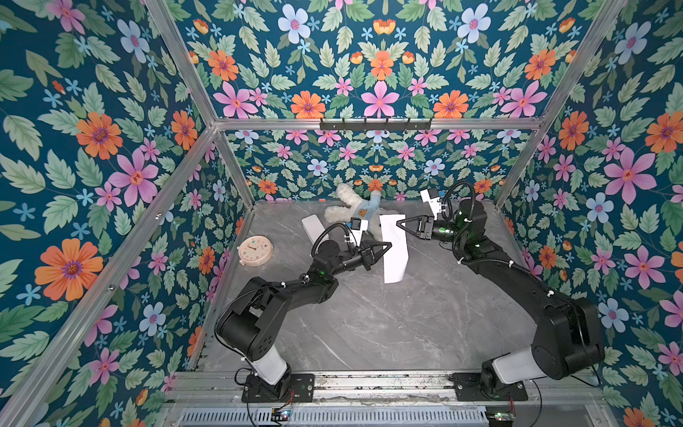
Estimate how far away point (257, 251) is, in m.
1.027
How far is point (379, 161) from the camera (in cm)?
110.1
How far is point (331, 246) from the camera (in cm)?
67.7
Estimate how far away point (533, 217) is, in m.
1.034
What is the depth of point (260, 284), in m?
0.507
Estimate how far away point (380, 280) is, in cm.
97.7
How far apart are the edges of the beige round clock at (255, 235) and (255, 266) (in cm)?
13.6
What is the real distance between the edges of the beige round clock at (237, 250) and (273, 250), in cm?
14.3
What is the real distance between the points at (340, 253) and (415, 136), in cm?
60.0
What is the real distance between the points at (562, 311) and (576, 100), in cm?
73.5
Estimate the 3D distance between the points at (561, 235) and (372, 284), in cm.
67.6
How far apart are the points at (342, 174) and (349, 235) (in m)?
0.477
